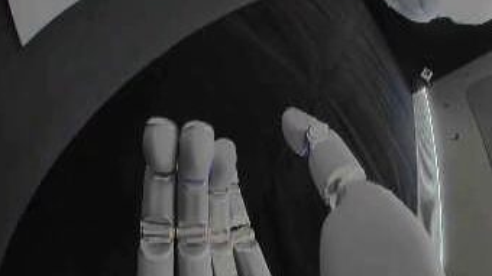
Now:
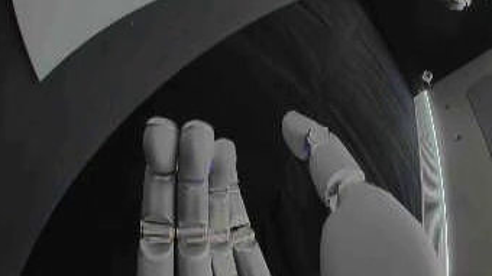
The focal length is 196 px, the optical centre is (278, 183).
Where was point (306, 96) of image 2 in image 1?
[304, 86]
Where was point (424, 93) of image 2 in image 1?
[423, 90]
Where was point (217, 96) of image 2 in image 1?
[213, 82]
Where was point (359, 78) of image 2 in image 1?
[358, 72]
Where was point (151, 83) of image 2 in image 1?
[140, 59]
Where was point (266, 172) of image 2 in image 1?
[262, 162]
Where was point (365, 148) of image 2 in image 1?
[363, 142]
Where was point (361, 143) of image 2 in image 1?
[358, 137]
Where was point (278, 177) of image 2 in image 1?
[274, 167]
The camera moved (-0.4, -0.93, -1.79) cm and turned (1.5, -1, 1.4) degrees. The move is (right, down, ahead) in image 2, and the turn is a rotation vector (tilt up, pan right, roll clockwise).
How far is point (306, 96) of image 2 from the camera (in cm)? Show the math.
In image 1: (304, 86)
Lens distortion: too large to triangulate
Estimated depth: about 92.8 cm
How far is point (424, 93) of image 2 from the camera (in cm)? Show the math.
In image 1: (423, 90)
Lens distortion: too large to triangulate
Estimated depth: about 263.1 cm
